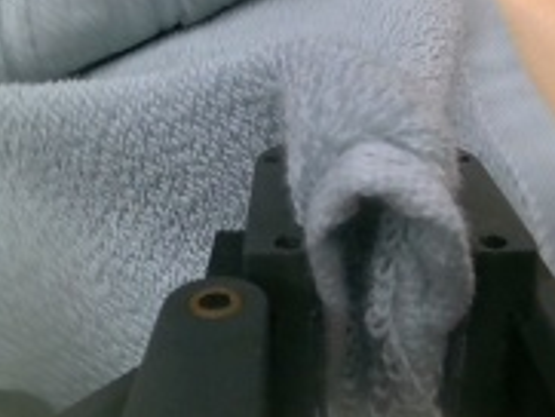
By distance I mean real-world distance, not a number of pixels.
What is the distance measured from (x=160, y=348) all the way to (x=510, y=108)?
0.097 m

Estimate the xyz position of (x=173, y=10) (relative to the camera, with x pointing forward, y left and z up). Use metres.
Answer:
(0.172, 0.027, 0.052)

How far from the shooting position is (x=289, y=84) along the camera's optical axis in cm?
10.7

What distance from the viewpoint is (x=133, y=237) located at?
10.9 cm

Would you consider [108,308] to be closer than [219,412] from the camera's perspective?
No

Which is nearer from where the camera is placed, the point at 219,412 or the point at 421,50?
the point at 219,412

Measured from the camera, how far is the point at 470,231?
0.078 metres

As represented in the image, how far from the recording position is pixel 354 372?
3.37 inches

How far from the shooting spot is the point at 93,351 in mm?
105

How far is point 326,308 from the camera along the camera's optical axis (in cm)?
8.0

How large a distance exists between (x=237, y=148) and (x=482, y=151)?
4.6 centimetres

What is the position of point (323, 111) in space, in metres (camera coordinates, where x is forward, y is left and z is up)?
(0.093, -0.007, 0.014)

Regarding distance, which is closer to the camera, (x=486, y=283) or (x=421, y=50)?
(x=486, y=283)

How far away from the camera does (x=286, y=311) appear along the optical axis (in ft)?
0.255

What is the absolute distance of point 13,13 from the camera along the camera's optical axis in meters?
0.160

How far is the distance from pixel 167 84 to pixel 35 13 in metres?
0.062

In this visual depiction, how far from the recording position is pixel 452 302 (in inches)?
3.00

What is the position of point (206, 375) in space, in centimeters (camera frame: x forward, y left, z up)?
(6.2, 0.6, -1.5)

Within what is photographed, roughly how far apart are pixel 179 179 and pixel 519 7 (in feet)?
0.382

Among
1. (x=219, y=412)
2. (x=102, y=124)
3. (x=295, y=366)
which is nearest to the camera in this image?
(x=219, y=412)

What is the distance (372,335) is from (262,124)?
0.144 ft

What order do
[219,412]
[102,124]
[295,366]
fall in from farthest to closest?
1. [102,124]
2. [295,366]
3. [219,412]

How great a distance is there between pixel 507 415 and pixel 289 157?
0.043m
